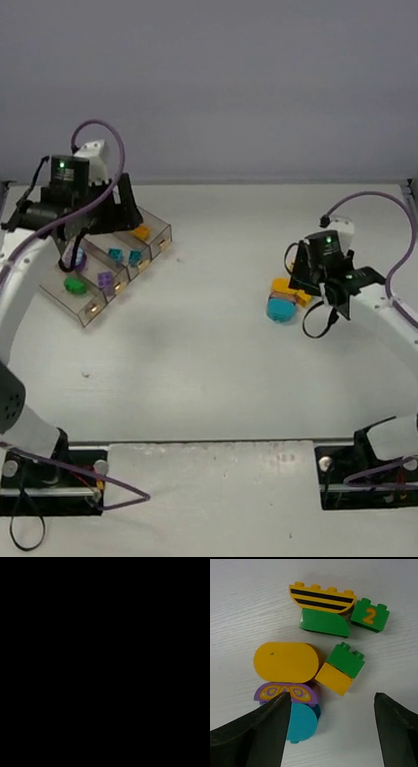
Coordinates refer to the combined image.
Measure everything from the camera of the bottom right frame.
(1) For a 1.3 inches opening, is the green wedge at x=323, y=623 narrow enough? (Y/N)
Solution: Y
(2) How far would I have to move to get from the green-and-yellow brick at x=340, y=669 to the green wedge at x=323, y=623 in a straight line? Report lengths in inches. A rough figure will do.
Solution: 2 inches
(3) Tell me how long the green wedge at x=323, y=623 is, end to end. Report lengths in inches. A rough figure will do.
Solution: 2 inches
